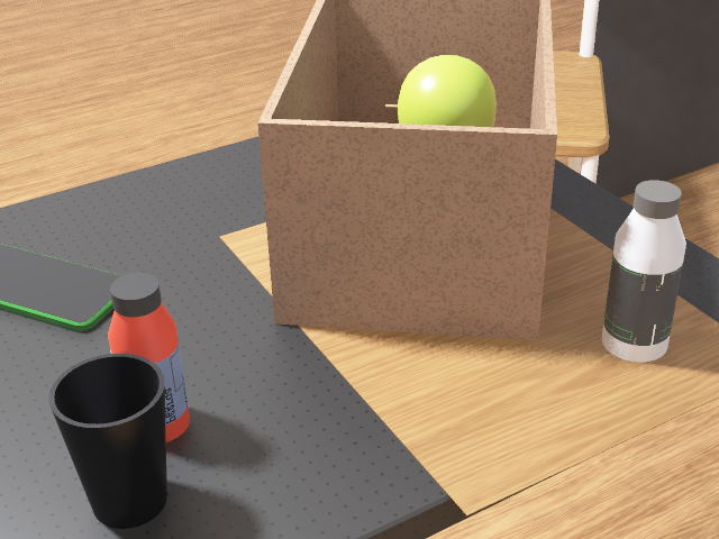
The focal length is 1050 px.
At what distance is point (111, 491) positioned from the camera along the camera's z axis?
2.011 ft

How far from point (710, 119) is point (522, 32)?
1.800 m

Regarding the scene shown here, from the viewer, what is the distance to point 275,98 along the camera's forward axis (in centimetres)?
74.1

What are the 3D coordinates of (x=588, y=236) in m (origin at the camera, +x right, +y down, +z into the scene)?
(0.196, -0.028, 0.898)

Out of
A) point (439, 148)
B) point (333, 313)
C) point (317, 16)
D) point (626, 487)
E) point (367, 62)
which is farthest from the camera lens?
point (626, 487)

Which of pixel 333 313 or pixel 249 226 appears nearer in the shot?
pixel 333 313

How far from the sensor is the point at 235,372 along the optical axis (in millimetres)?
758

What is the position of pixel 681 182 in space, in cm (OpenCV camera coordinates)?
(80.5, -21.8, 261.9)

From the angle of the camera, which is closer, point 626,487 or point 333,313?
point 333,313

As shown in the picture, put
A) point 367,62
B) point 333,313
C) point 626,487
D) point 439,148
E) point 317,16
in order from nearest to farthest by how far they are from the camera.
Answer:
point 439,148
point 333,313
point 317,16
point 367,62
point 626,487

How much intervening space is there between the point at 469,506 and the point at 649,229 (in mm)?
223

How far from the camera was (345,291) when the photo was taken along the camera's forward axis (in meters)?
0.778

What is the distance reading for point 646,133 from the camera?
249.1 cm

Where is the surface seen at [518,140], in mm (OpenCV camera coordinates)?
(105, -85, 691)

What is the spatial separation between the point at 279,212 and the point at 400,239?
89 mm

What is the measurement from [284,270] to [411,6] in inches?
12.43

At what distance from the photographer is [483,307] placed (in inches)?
30.29

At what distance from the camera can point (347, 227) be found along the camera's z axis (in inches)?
29.38

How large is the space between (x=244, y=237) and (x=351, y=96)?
7.69 inches

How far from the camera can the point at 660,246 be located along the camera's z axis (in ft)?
2.312

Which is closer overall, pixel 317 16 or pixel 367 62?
pixel 317 16

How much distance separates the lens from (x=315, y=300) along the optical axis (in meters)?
0.786

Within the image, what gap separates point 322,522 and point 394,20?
0.505m
